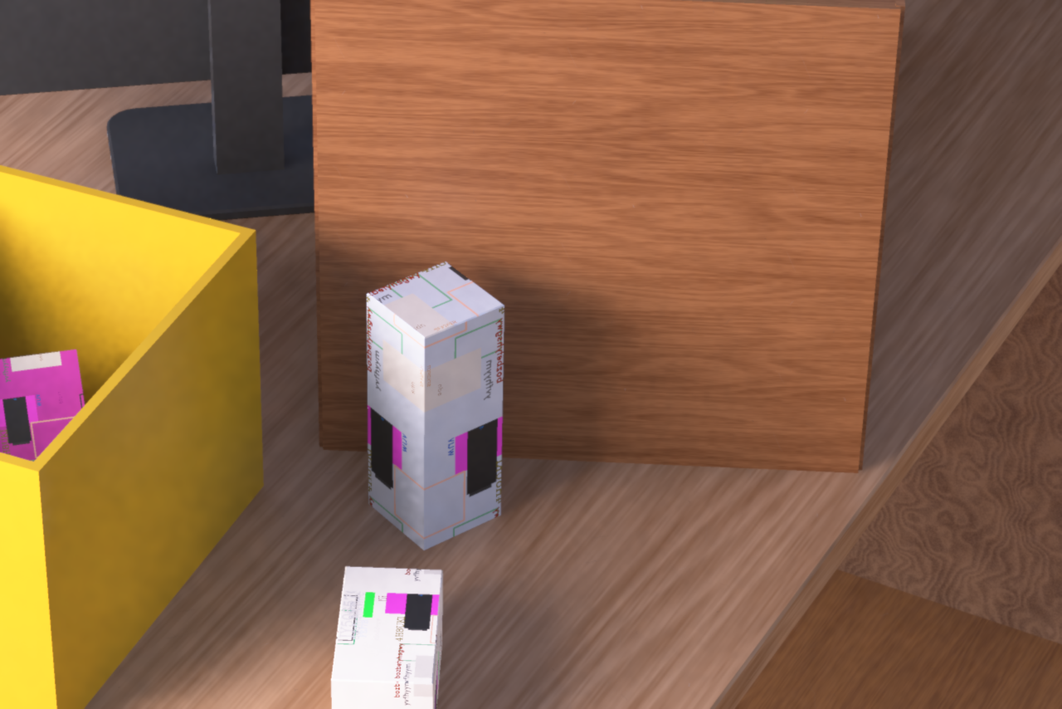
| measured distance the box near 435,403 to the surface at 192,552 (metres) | 0.20 |
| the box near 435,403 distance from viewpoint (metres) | 2.39 |
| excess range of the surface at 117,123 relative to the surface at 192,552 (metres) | 0.48 |
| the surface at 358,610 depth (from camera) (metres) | 2.31 |
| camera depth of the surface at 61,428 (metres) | 2.42 |
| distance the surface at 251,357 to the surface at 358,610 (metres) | 0.23 |
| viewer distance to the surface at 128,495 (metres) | 2.30 |
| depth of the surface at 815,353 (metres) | 2.49 |
